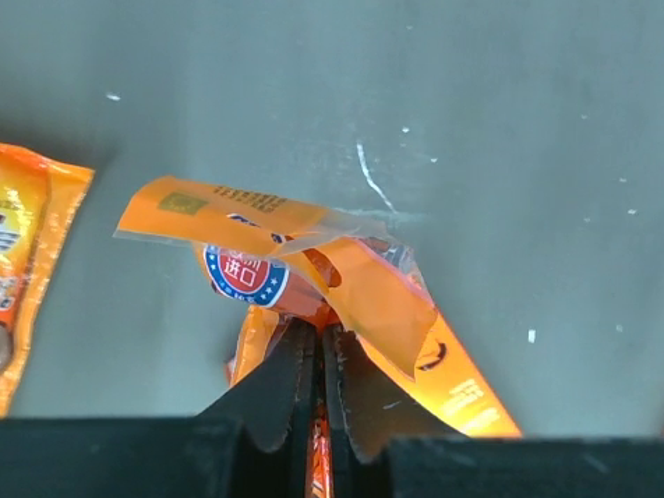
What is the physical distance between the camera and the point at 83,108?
0.714 feet

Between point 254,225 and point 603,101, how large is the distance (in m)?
0.24

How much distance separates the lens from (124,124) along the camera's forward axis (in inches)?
8.82

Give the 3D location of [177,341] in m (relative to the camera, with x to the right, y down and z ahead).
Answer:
(-0.073, 0.043, 0.254)

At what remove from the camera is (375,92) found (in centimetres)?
25.1

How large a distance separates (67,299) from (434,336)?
17.0 centimetres

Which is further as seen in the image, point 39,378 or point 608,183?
point 608,183

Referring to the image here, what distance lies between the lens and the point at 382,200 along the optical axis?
26.6 cm

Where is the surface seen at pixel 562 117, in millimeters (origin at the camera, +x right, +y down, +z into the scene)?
(118, -67, 283)

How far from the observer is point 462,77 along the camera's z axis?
261mm

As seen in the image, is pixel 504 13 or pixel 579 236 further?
pixel 579 236

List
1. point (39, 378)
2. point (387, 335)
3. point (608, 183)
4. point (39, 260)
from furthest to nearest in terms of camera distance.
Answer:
point (608, 183) > point (39, 378) > point (39, 260) > point (387, 335)

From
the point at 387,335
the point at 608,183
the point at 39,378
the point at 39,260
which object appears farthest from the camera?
the point at 608,183

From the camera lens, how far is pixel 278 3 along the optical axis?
0.23 meters

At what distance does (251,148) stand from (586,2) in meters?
0.18

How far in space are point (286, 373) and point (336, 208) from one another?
16.8cm

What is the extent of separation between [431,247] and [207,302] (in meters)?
0.12

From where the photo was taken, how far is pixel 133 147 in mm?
227

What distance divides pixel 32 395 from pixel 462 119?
239 mm

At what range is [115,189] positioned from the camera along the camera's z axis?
229 millimetres

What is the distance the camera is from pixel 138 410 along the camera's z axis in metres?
0.26

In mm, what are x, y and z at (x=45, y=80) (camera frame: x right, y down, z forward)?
(-113, -67, 211)

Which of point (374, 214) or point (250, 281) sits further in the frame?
point (374, 214)
